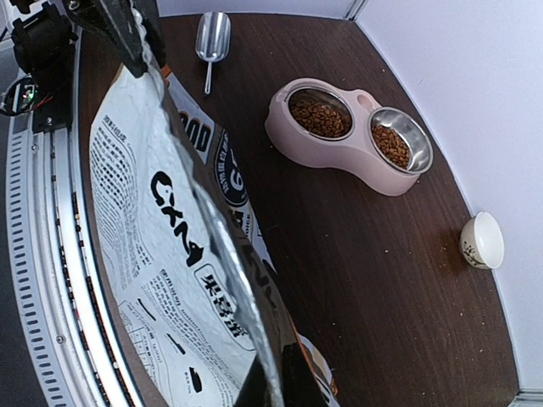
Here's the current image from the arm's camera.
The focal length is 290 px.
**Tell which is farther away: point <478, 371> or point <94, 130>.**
point <478, 371>

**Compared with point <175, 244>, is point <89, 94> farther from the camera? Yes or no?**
yes

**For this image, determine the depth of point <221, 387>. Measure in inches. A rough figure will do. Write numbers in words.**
six inches

